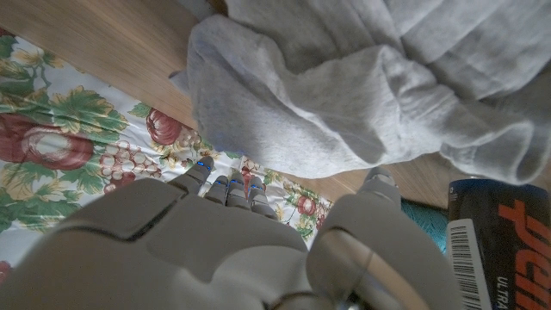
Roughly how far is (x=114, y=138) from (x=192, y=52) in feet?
0.868

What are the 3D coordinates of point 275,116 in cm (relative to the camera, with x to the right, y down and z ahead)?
(0.2, -2.6, 12.7)

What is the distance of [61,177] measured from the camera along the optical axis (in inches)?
10.25

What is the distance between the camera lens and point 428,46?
7.1 centimetres

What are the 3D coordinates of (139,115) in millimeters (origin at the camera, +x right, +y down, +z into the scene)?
(-224, -68, 323)

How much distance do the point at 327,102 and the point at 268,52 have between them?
0.036 meters

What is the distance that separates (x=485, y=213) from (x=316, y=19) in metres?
0.218

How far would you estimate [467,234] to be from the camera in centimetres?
17.5

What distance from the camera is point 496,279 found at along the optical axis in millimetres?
152

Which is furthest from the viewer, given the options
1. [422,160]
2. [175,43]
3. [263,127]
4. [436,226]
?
[436,226]

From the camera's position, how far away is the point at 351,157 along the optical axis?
15.4 cm

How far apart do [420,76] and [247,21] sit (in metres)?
0.079

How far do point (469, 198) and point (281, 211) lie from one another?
407 mm

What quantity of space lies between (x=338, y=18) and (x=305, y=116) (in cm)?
5.4

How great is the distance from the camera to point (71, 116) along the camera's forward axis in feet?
0.871

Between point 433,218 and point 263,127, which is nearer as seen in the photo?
point 263,127

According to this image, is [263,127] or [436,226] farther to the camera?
[436,226]

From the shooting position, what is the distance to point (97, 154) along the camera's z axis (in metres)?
0.287

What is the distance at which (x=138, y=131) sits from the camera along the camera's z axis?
0.324 metres

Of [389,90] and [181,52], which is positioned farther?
[181,52]

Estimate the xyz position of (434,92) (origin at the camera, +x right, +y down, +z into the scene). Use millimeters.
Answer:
(60, -23, 71)

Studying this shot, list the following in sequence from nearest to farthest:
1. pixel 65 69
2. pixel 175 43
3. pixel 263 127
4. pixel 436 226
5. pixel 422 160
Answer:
pixel 263 127 < pixel 175 43 < pixel 422 160 < pixel 65 69 < pixel 436 226

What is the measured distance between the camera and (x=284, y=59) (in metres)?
0.090
